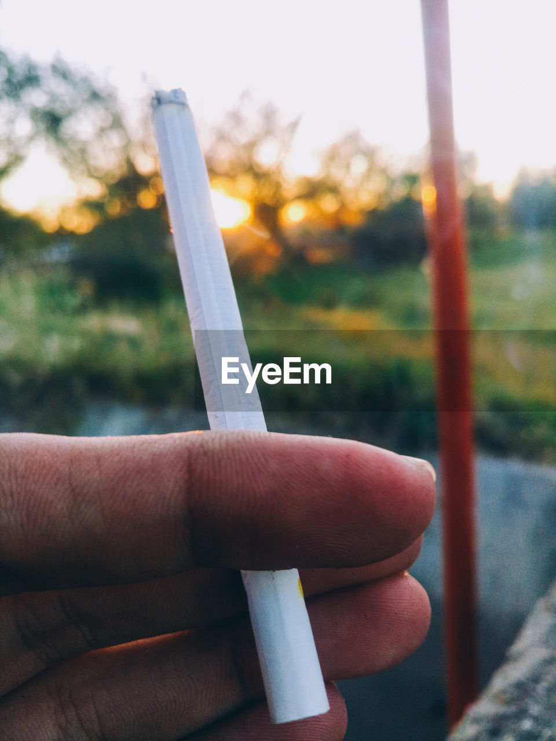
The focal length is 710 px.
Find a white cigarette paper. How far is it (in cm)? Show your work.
Pixel: (224, 312)
Edges: (166, 94), (299, 716)
Size in the image = √((299 − 166)² + (716 − 94)²) = 636 px
Physical size ≈ 8.0 cm
Distance from the camera = focal length × physical size ÷ size in the image = 710 × 8.0 ÷ 636 = 8.9 cm
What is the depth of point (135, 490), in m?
0.087
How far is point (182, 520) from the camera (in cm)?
8.7
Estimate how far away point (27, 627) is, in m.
0.103
